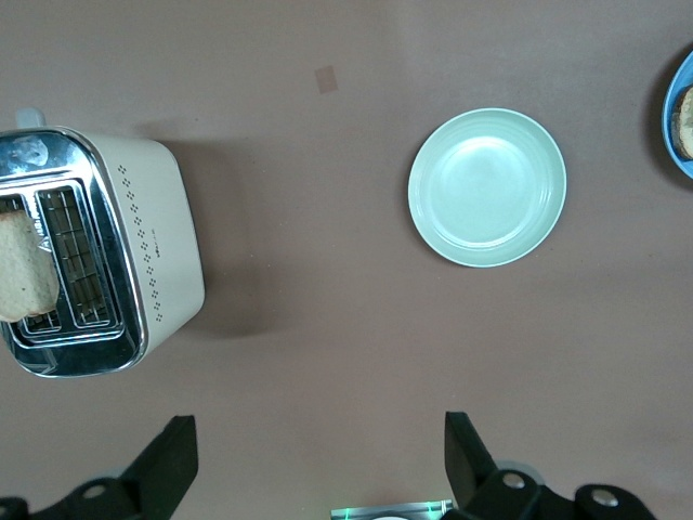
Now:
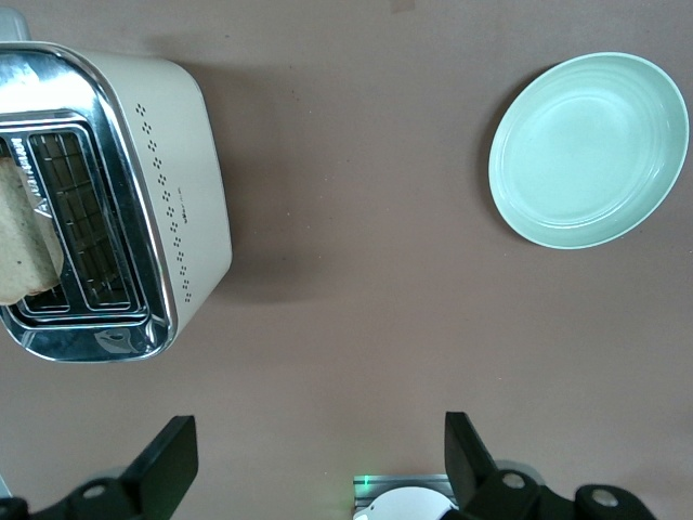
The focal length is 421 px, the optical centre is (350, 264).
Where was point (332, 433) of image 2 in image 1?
[307, 464]
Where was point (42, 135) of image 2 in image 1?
[48, 192]
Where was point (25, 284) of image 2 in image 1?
[26, 306]
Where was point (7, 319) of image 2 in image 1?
[7, 336]
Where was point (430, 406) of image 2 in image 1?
[394, 430]
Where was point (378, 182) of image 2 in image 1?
[323, 223]
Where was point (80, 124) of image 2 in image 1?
[76, 179]
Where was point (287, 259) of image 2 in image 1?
[253, 295]
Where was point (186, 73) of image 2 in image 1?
[165, 147]
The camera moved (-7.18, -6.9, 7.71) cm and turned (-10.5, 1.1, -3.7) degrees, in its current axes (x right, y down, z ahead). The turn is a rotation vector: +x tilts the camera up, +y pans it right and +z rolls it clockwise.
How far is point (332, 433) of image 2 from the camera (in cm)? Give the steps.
Same point in image 1: (307, 464)
Lens distortion: small
Without the rotation = (307, 464) rotated by (10.5, -1.1, 3.7) degrees = (292, 373)
Shift in y = 373 − 433 = -60 px
Pixels from centre = 373 − 264 = 109 px
Depth = (focal length × move down − pixels from centre × move ahead) ÷ shift = (421 × (-6.9) − 109 × 7.71) ÷ (-60) = (-2904.9 − 840.39) ÷ (-60) = -3745.29 ÷ (-60) = 62.4 cm
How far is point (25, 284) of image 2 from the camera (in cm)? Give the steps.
Same point in image 1: (26, 306)
Lens distortion: small
Without the rotation = (26, 306) rotated by (10.5, -1.1, 3.7) degrees = (12, 207)
Shift in y = 207 − 284 = -77 px
Pixels from centre = 207 − 264 = -57 px
Depth = (focal length × move down − pixels from centre × move ahead) ÷ shift = (421 × (-6.9) − (-57) × 7.71) ÷ (-77) = (-2904.9 − (-439.47)) ÷ (-77) = -2465.43 ÷ (-77) = 32.0 cm
